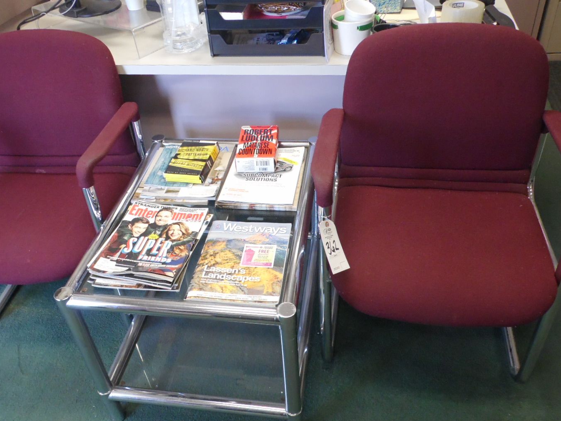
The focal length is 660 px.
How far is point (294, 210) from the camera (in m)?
1.567
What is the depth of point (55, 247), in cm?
160.0
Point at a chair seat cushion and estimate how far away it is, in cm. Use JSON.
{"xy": [443, 256], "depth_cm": 145.6}
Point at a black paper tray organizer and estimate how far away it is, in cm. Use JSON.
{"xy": [264, 50], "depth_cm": 175.2}
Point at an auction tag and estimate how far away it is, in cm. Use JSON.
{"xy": [332, 246], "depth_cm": 144.5}
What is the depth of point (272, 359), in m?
1.771
